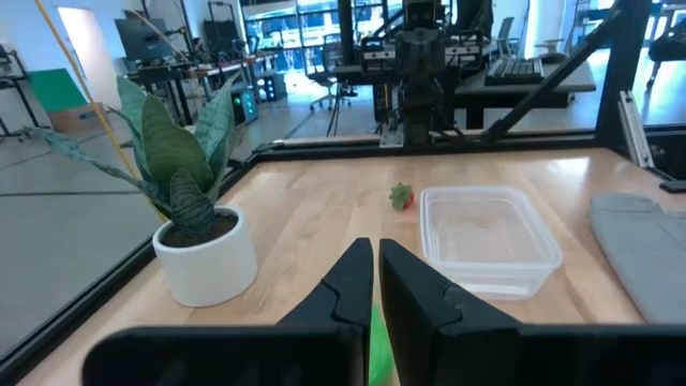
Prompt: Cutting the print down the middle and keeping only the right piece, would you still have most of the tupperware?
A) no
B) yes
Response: B

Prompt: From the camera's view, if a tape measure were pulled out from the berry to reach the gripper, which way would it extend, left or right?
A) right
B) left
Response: B

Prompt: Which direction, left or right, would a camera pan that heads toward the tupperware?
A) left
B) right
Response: B

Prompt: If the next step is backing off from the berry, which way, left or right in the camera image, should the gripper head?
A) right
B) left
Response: B

